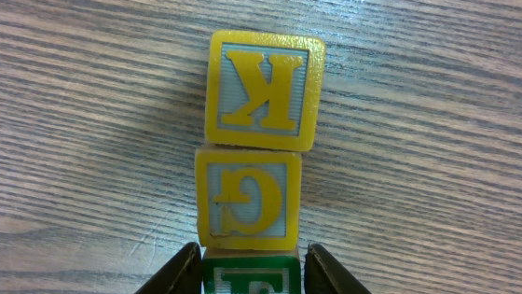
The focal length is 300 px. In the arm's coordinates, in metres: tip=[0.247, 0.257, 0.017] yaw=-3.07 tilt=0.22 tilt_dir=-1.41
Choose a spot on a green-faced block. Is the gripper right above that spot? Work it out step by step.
Green-faced block: pixel (251, 282)
Spot straight below the gripper: (251, 260)
Offset right in the image: about 0.000 m
Offset up in the image: about -0.002 m
Image right, in the arm's axes = (cos(yaw), sin(yaw)) = (cos(-3.07), sin(-3.07)) = (-0.997, -0.072)
Image up, in the arm's axes = (-sin(yaw), cos(yaw)) = (0.072, -0.997)
Move = offset right * image right + offset up * image up = 0.000 * (-0.997, -0.072) + (-0.002) * (0.072, -0.997) = (0.000, 0.002) m
New position = tip + move = (0.247, 0.257) + (0.000, 0.002) = (0.247, 0.259) m
Distance to move = sqrt(0.000^2 + 0.002^2) = 0.002 m
Lined up (within 0.02 m)? 0.002 < 0.02, so yes
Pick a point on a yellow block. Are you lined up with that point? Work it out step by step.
Yellow block: pixel (247, 178)
Spot straight below the gripper: (251, 260)
Offset right in the image: about -0.001 m
Offset up in the image: about 0.028 m
Image right, in the arm's axes = (cos(yaw), sin(yaw)) = (cos(-3.07), sin(-3.07)) = (-0.997, -0.072)
Image up, in the arm's axes = (-sin(yaw), cos(yaw)) = (0.072, -0.997)
Move = offset right * image right + offset up * image up = -0.001 * (-0.997, -0.072) + 0.028 * (0.072, -0.997) = (0.003, -0.028) m
New position = tip + move = (0.247, 0.257) + (0.003, -0.028) = (0.250, 0.229) m
Distance to move = sqrt(0.003^2 + (-0.028)^2) = 0.028 m
Lined up (within 0.02 m)? 0.028 >= 0.02, so no
